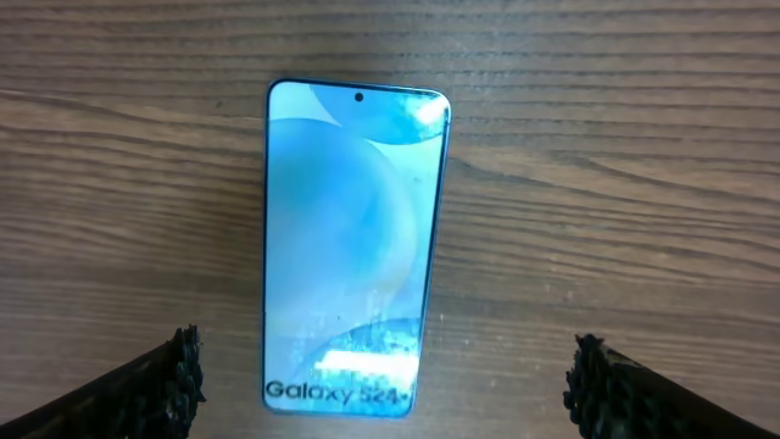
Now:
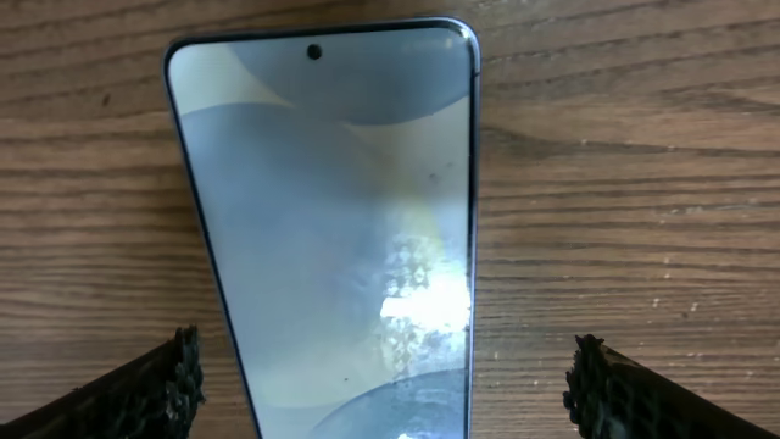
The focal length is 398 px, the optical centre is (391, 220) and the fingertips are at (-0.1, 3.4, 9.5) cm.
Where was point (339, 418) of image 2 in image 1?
[326, 350]
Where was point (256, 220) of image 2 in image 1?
[301, 194]
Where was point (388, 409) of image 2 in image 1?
[363, 345]
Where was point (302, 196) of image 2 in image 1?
[335, 182]
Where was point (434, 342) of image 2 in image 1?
[401, 296]
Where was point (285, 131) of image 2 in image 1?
[333, 139]
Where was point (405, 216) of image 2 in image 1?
[395, 204]
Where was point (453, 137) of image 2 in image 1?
[431, 158]
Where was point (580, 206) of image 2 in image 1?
[502, 215]
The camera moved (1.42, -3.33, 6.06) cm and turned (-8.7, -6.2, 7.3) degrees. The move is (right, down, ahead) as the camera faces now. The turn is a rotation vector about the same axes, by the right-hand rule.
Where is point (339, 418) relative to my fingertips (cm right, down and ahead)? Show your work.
Match in image 1: (326, 350)
Lens distortion: small
Without the rotation = (326, 350) rotated by (8.7, 6.2, -7.3) degrees = (384, 289)
Disparity in y = 289 − 418 = -129 px
Pixels from centre = 289 − 220 = 69 px
Depth = (focal length × move down − pixels from centre × move ahead) / disparity = (398 × (-3.33) − 69 × 6.06) / (-129) = (-1325.34 − 418.14) / (-129) = -1743.48 / (-129) = 13.5 cm
Right of the camera = (x − centre x) × depth / focal length = (339 − 391) × 13.5 / 398 = -1.8 cm
Down from the camera = (y − centre y) × depth / focal length = (418 − 220) × 13.5 / 398 = 6.7 cm
Offset = (right, down, depth) − fingertips = (-1.8, 6.7, 13.5) − (-0.1, 3.4, 9.5) = (-1.7, 3.3, 4.0) cm
If I closed now, would that point be between the fingertips? no
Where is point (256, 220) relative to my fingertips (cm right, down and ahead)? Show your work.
Match in image 1: (301, 194)
Lens distortion: small
Without the rotation = (301, 194) rotated by (8.7, 6.2, -7.3) degrees = (338, 142)
Disparity in x = 338 − 256 = 82 px
Pixels from centre = 338 − 391 = -53 px
Depth = (focal length × move right − pixels from centre × move ahead) / disparity = (398 × 1.42 − (-53) × 6.06) / 82 = (565.16 − (-321.18)) / 82 = 886.34 / 82 = 10.8 cm
Right of the camera = (x − centre x) × depth / focal length = (256 − 391) × 10.8 / 398 = -3.7 cm
Down from the camera = (y − centre y) × depth / focal length = (220 − 220) × 10.8 / 398 = 0.0 cm
Offset = (right, down, depth) − fingertips = (-3.7, 0.0, 10.8) − (-0.1, 3.4, 9.5) = (-3.6, -3.4, 1.3) cm
If I closed now, would that point be between the fingertips? no
